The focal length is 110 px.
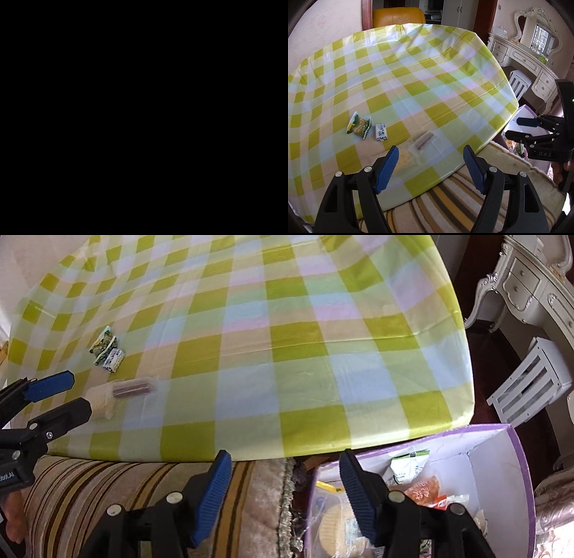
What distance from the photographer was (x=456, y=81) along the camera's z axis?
33.9 centimetres

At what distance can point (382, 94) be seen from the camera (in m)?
0.273

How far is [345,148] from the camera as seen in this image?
6.71 inches

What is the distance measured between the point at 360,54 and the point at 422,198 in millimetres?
552

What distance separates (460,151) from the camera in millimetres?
198

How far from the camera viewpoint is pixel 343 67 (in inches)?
12.42

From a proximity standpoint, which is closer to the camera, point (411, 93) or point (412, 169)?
point (412, 169)

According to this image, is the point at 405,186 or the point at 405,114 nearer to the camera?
the point at 405,186

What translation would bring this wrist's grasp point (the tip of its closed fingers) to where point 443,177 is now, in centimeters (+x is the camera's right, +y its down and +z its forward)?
(2.0, 6.2, 3.7)

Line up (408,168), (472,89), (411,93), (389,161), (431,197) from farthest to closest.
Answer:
1. (472,89)
2. (411,93)
3. (408,168)
4. (431,197)
5. (389,161)

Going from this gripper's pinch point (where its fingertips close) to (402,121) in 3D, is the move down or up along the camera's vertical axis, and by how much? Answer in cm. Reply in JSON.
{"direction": "up", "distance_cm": 3.0}

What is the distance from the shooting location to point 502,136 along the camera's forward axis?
0.248 meters

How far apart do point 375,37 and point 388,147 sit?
0.517 m

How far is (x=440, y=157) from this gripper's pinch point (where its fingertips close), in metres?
0.067

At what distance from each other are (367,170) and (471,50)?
47.7cm

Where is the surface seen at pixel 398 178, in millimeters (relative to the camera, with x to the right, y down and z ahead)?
(-54, 97, 156)

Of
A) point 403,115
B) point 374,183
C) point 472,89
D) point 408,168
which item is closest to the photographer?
point 374,183

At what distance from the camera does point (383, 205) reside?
0.407 feet

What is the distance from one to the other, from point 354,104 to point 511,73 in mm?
1352

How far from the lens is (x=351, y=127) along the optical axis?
7.24 inches

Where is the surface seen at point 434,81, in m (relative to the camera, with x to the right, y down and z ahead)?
(0.008, -0.115, 0.326)

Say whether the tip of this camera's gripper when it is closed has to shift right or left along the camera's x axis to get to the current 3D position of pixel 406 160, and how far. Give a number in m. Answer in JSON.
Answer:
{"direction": "left", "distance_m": 0.039}

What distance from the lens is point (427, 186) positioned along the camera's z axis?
0.512ft

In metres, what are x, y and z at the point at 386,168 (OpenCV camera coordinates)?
(-0.038, 0.041, 0.080)

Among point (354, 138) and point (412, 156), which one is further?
point (354, 138)

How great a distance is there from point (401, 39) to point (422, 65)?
0.243 metres

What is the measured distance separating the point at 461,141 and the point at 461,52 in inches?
14.24
